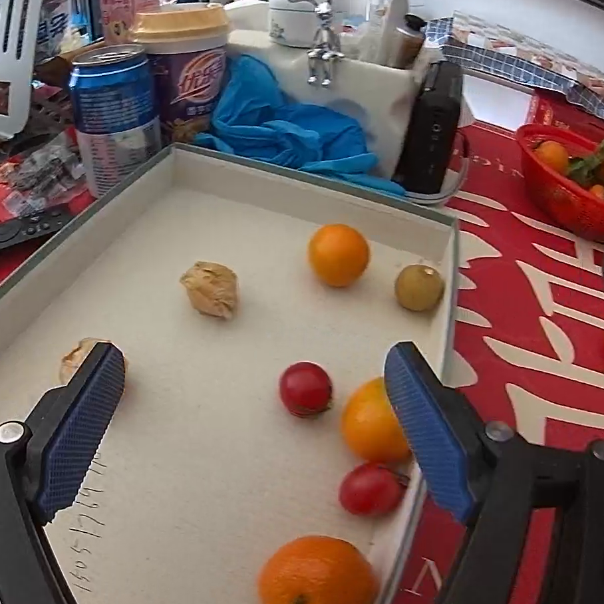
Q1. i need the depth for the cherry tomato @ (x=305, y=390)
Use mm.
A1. Around 158 millimeters.

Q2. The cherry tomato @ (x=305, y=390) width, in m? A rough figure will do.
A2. I'd put it at 0.02 meters.

